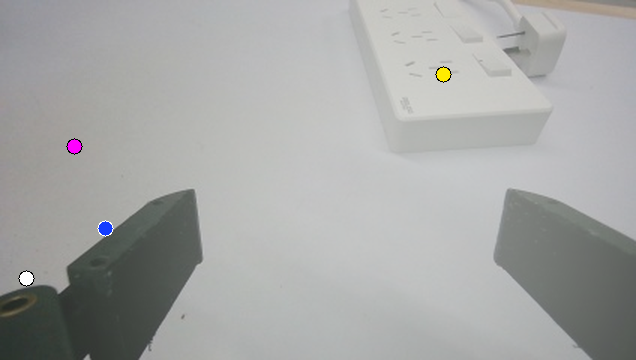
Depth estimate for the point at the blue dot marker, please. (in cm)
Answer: In this image, the depth of the point at the blue dot marker is roughly 16.2 cm.
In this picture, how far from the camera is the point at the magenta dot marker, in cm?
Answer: From the viewpoint of this photo, the point at the magenta dot marker is 20.8 cm away.
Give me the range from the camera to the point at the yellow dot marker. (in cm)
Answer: In camera coordinates, the point at the yellow dot marker has a depth of 19.8 cm.
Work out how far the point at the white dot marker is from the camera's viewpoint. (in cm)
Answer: The distance between the lens and the point at the white dot marker is 14.5 cm.
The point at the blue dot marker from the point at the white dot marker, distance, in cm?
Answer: The actual distance between the point at the blue dot marker and the point at the white dot marker is close to 3.6 cm.
